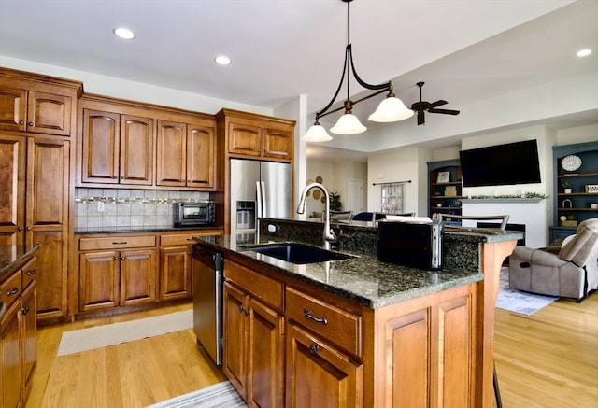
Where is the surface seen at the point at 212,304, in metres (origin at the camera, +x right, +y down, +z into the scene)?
(-0.58, 0.68, 2.07)

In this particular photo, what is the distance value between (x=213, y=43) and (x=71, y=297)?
2.88 meters

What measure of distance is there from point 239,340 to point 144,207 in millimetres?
2905

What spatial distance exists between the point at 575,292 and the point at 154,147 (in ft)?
17.6

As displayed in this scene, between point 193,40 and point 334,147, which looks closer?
point 193,40

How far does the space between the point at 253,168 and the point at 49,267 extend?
240 centimetres

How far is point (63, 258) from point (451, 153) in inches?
303

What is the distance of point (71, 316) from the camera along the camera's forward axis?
311 centimetres

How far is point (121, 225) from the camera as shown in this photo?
152 inches

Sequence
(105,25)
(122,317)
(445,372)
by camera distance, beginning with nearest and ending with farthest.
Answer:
(445,372), (105,25), (122,317)

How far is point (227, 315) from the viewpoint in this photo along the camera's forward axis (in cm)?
193

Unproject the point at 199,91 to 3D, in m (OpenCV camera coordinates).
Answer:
(-1.38, -1.56, 4.24)

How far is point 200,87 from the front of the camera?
13.5 feet

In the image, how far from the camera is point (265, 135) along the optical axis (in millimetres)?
4273

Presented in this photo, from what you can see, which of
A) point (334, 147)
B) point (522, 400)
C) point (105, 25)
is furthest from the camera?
point (334, 147)

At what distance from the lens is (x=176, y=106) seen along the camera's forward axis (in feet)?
13.8

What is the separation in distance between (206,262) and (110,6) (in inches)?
84.5

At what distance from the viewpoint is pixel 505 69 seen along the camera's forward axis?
4.25 m

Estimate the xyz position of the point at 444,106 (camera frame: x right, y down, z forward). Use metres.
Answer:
(2.80, -1.87, 5.91)

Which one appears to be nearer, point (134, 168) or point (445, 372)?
point (445, 372)

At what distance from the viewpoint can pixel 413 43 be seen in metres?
2.98

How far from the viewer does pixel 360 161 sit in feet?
32.0
